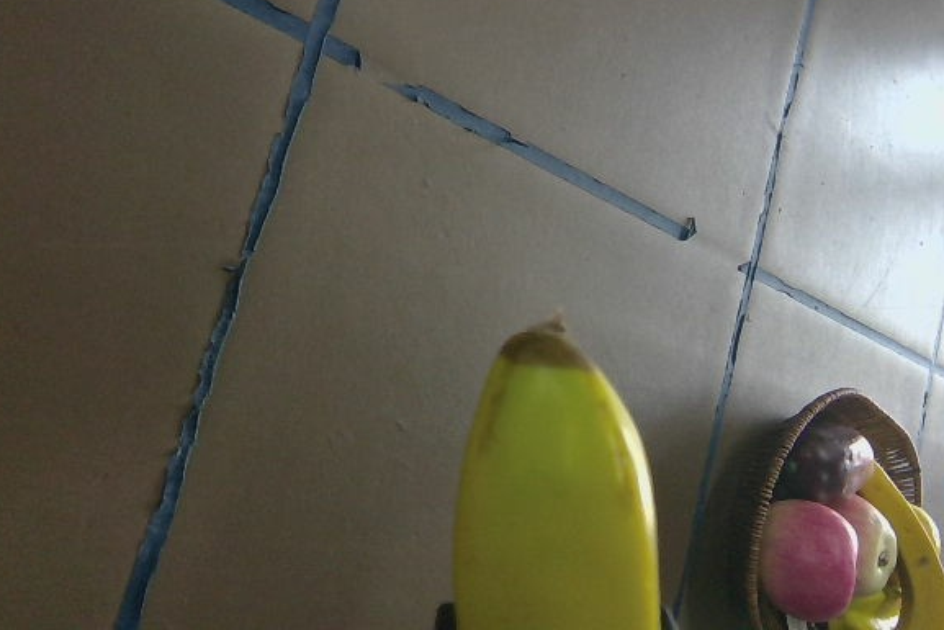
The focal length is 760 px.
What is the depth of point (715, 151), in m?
0.562
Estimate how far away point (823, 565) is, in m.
0.555
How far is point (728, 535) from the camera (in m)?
0.593
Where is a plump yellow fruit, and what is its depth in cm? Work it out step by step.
Location: (557, 527)
Edge pixels: (462, 474), (648, 474)
Size in the image = 648 - 462 = 186 px
Actual size ≈ 3.7 cm
Distance = focal length · actual size / size in the image = 760 · 3.7 / 186 = 15.1 cm
